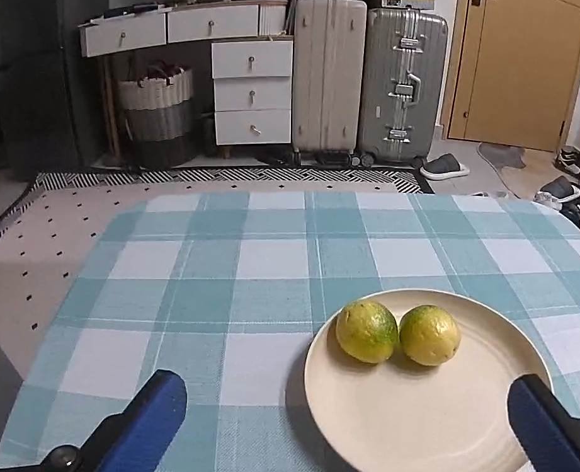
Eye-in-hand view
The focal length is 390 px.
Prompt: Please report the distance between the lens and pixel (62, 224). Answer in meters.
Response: I'd say 1.587m.

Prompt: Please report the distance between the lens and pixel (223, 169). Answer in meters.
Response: I'd say 1.962m.

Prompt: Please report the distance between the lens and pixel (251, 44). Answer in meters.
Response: I'd say 1.667m.

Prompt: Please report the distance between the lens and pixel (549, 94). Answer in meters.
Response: I'd say 2.030m.

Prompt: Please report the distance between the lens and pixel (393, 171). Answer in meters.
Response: I'd say 1.891m.

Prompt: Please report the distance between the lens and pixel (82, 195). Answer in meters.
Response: I'd say 1.812m.

